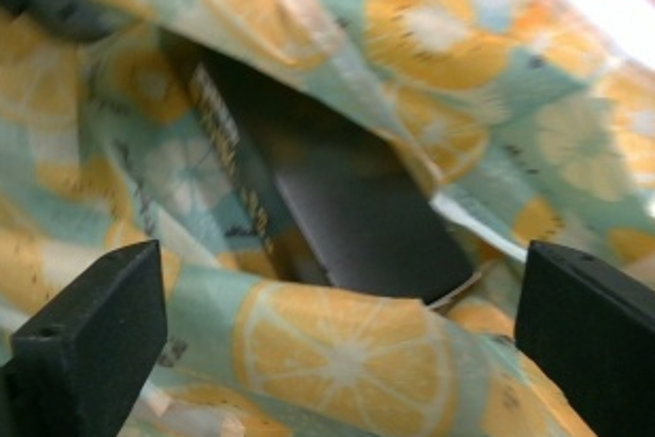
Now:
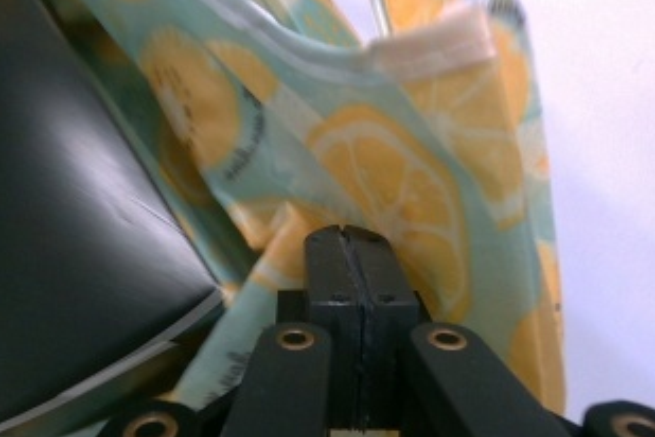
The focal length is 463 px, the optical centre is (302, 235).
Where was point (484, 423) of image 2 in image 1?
on the gripper
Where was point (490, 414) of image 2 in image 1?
on the gripper
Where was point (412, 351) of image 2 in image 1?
on the gripper
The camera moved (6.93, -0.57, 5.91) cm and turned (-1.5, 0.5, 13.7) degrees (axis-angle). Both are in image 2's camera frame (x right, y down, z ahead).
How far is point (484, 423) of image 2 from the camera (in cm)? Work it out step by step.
Match in image 1: it moves with the camera, so can't triangulate
Depth ~ 5.4 cm
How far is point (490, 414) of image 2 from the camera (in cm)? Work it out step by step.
Match in image 1: it moves with the camera, so can't triangulate
Depth ~ 5.6 cm
